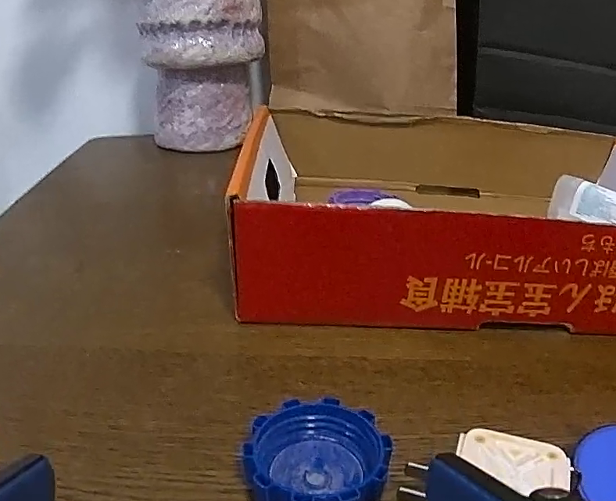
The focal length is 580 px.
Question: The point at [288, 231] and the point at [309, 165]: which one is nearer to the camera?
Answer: the point at [288, 231]

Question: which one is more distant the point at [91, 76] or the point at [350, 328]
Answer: the point at [91, 76]

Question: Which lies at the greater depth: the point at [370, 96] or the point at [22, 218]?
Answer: the point at [370, 96]

